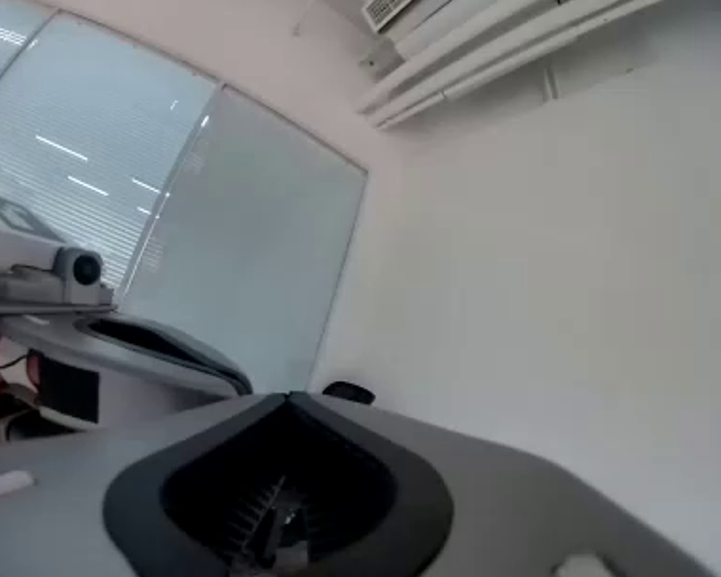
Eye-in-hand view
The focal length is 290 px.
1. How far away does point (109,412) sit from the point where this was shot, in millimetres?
75 mm
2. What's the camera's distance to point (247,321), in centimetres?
148.0 cm
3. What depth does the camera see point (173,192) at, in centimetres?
119.7 cm
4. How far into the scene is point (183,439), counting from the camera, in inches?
2.6 in
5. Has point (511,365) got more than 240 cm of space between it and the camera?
No
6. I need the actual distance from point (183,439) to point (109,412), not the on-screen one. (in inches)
1.6 in
